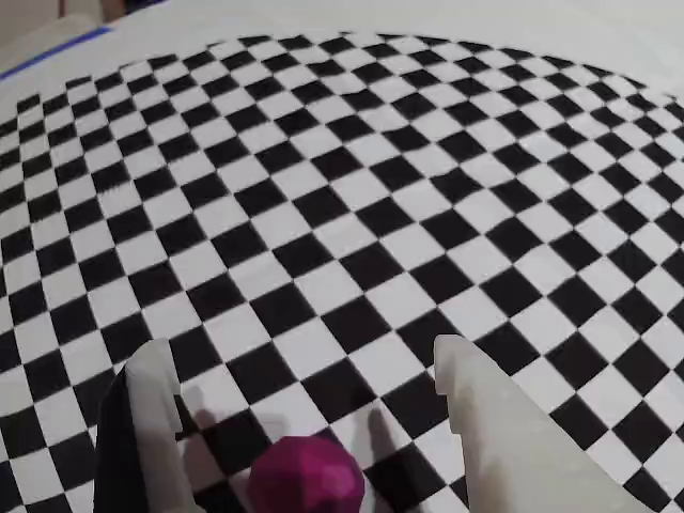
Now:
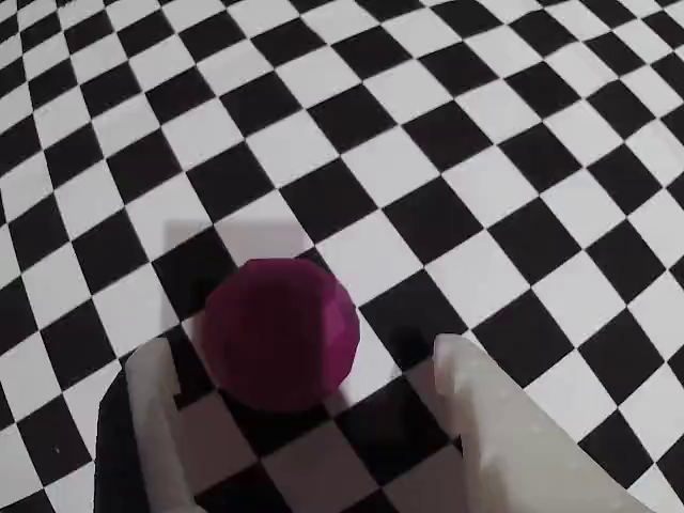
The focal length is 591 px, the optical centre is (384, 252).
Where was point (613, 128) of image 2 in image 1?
[569, 321]
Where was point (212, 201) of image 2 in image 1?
[248, 389]
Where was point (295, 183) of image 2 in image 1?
[313, 378]
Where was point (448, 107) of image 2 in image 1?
[432, 315]
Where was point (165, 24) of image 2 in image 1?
[197, 229]
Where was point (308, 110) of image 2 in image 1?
[321, 319]
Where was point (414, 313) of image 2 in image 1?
[405, 476]
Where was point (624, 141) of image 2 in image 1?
[578, 330]
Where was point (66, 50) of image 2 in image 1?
[110, 240]
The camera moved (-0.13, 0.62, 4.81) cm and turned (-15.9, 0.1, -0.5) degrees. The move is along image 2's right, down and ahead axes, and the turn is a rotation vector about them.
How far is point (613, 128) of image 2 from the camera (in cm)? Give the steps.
Same point in image 1: (569, 321)
Lens distortion: too large to triangulate
Depth ~ 17.4 cm
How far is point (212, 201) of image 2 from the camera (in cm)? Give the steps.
Same point in image 1: (248, 389)
Lens distortion: too large to triangulate
Depth ~ 15.6 cm
